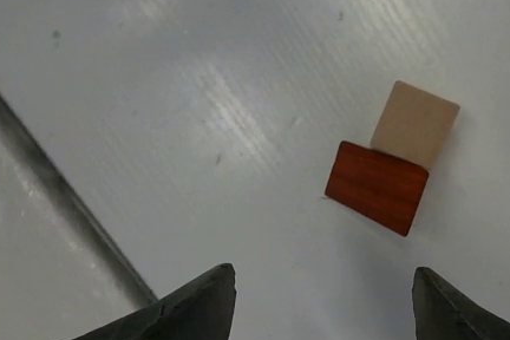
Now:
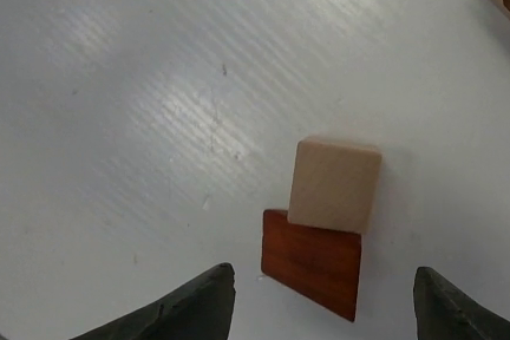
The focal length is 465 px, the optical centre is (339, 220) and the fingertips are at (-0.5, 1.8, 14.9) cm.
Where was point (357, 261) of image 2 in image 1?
[421, 188]
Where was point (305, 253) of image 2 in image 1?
[374, 177]
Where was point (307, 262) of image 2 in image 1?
[374, 186]
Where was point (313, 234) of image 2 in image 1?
[386, 161]
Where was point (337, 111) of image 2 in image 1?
[424, 71]
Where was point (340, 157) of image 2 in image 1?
[426, 101]
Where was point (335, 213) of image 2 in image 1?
[411, 146]
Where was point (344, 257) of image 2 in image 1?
[411, 182]
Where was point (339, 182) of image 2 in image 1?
[420, 121]
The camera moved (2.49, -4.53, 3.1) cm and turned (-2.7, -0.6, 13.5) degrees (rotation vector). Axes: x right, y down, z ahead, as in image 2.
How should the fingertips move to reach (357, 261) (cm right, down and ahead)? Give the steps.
Match in image 1: (421, 188)
Lens distortion: small
Corrected for the turn = (421, 188) rotated by (2.7, 0.6, -13.5) degrees = (414, 147)
Disparity in y = 147 - 261 = -114 px
Pixels from centre = 147 - 220 = -73 px
Depth = (focal length * move down - pixels from centre * move ahead) / disparity = (465 * (-4.53) - (-73) * 3.1) / (-114) = (-2106.45 - (-226.3)) / (-114) = -1880.15 / (-114) = 16.5 cm
Right of the camera = (x - centre x) * depth / focal length = (357 - 339) * 16.5 / 465 = 0.6 cm
Down from the camera = (y - centre y) * depth / focal length = (261 - 220) * 16.5 / 465 = 1.5 cm
Offset = (right, down, depth) - fingertips = (0.6, 1.5, 16.5) - (-0.5, 1.8, 14.9) = (1.1, -0.3, 1.6) cm
Is that point where the fingertips would close? maybe
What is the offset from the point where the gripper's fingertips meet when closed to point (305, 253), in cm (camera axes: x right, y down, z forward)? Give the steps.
Match in image 1: (374, 177)
Lens distortion: small
Corrected for the turn = (374, 177) rotated by (2.7, 0.6, -13.5) degrees = (365, 147)
Disparity in y = 147 - 253 = -106 px
Pixels from centre = 147 - 220 = -73 px
Depth = (focal length * move down - pixels from centre * move ahead) / disparity = (465 * (-4.53) - (-73) * 3.1) / (-106) = (-2106.45 - (-226.3)) / (-106) = -1880.15 / (-106) = 17.7 cm
Right of the camera = (x - centre x) * depth / focal length = (305 - 339) * 17.7 / 465 = -1.3 cm
Down from the camera = (y - centre y) * depth / focal length = (253 - 220) * 17.7 / 465 = 1.3 cm
Offset = (right, down, depth) - fingertips = (-1.3, 1.3, 17.7) - (-0.5, 1.8, 14.9) = (-0.8, -0.5, 2.8) cm
Is that point where the fingertips would close? no
